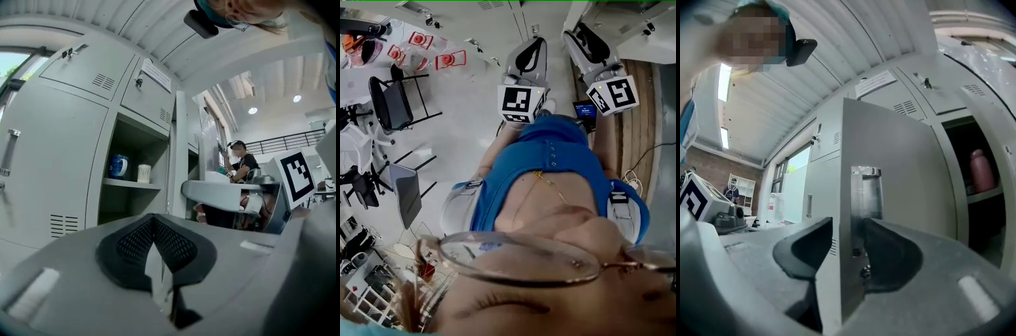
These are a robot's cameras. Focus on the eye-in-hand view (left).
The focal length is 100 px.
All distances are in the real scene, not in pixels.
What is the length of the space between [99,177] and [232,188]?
0.272 meters

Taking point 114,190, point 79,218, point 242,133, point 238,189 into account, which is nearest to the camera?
point 238,189

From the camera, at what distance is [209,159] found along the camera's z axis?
0.821m

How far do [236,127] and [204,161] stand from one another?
271.07 inches

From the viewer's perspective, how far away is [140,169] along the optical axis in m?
0.400

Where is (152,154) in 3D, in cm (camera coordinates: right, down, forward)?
(-8.4, -7.2, 51.6)

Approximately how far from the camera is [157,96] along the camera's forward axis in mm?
405

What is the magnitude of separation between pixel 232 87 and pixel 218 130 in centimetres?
209.9

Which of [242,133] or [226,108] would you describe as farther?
[242,133]

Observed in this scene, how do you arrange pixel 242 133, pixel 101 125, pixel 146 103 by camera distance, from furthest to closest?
1. pixel 242 133
2. pixel 146 103
3. pixel 101 125

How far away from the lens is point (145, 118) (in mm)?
343

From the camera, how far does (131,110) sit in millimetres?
303

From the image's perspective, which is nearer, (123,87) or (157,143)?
(123,87)

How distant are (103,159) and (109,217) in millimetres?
448

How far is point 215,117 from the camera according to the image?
4.618m

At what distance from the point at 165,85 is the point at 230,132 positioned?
22.068ft

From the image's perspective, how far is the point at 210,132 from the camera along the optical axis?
93.7 cm

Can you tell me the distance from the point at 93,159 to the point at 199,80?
1.788 metres

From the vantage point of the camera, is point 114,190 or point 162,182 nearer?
point 162,182

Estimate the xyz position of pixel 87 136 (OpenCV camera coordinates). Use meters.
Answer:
(-0.204, -0.082, 0.196)

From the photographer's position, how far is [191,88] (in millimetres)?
1348

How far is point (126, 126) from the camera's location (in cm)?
33.2

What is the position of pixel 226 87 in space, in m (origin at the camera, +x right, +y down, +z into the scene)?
(2.624, -3.411, 3.335)
